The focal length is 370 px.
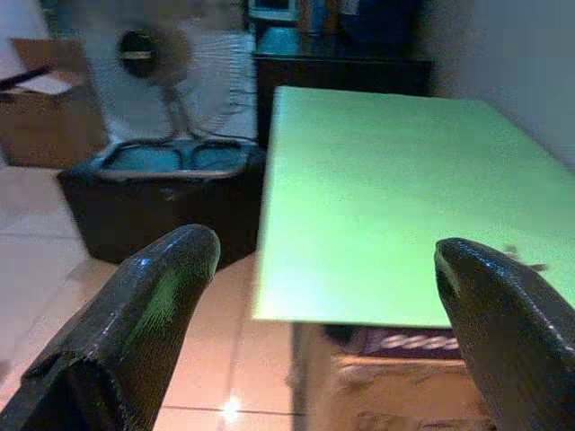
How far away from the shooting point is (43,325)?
0.908 metres

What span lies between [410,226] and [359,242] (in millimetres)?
71

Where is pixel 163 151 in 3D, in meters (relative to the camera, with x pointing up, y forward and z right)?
(0.174, 1.010, -0.352)

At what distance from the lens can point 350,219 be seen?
42.2 centimetres

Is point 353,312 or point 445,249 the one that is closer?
point 445,249

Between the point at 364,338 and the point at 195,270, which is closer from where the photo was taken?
the point at 195,270

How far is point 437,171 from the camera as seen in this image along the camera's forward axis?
0.524 meters

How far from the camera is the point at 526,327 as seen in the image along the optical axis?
0.065 m

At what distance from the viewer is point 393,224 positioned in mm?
417

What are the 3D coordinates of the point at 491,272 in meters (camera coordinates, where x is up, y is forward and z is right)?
(-0.012, 0.077, 0.042)

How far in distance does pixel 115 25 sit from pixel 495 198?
79.7 cm

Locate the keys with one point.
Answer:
[537,267]

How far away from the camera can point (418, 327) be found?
31.2 cm

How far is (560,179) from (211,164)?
74.5 cm

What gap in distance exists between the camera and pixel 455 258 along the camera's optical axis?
0.295ft

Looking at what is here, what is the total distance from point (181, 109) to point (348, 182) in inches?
23.56

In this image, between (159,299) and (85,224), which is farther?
(85,224)

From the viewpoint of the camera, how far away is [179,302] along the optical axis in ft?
0.260
